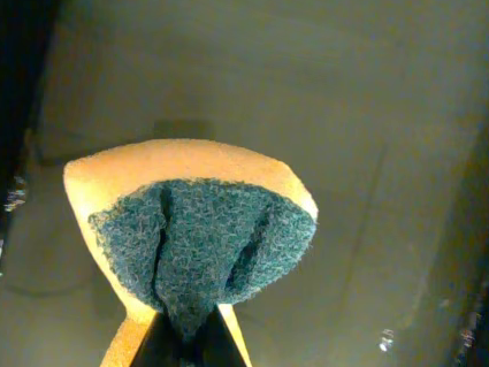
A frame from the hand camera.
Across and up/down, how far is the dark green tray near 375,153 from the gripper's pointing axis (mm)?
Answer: 67 millimetres to the right, 24 millimetres up
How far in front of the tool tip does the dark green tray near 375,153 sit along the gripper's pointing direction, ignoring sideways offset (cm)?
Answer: 5.6 centimetres
